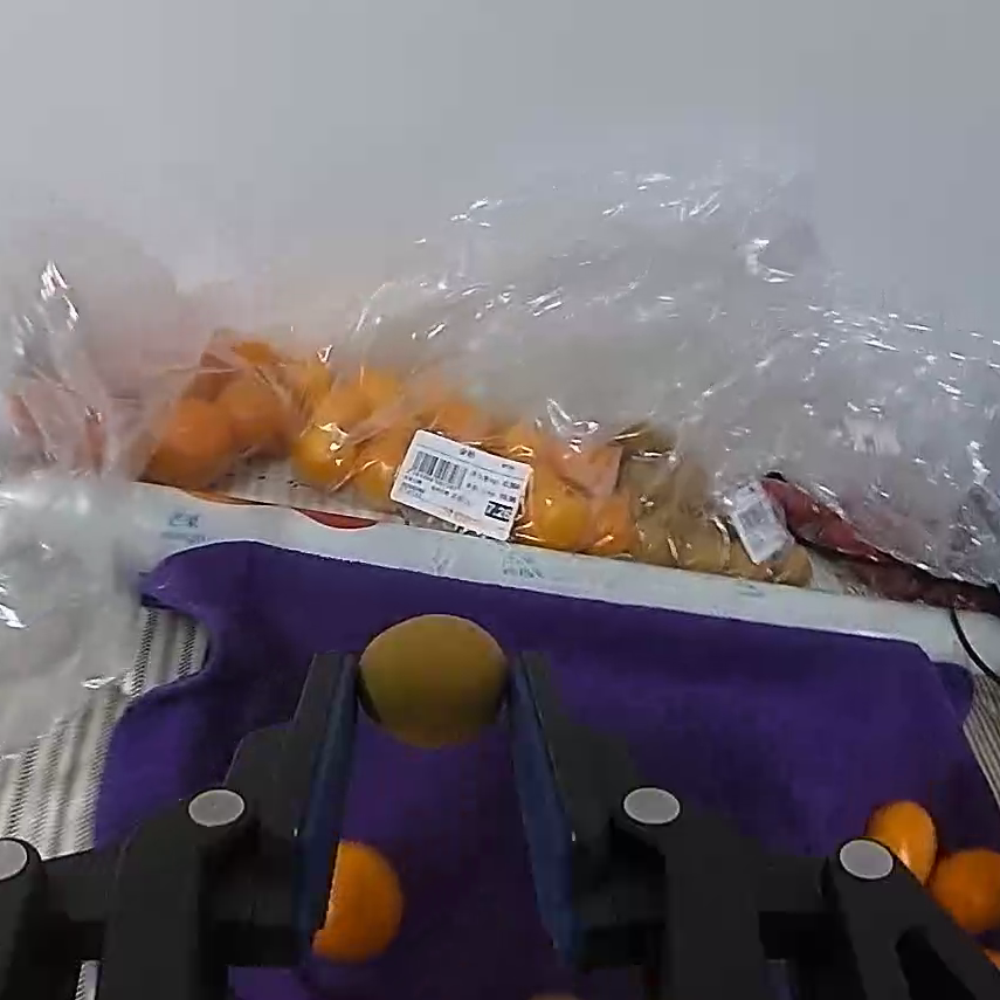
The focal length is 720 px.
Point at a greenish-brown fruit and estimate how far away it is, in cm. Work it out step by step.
Position in the image: (433, 680)
Edges: (425, 616), (446, 744)
Size in the image = √((446 − 425)² + (744 − 616)²) = 130 px
Actual size ≈ 2.2 cm
Depth = focal length × actual size / size in the image = 720 × 2.2 / 130 = 12.2 cm
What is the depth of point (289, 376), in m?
0.348
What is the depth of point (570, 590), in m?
0.271
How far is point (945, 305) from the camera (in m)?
0.404
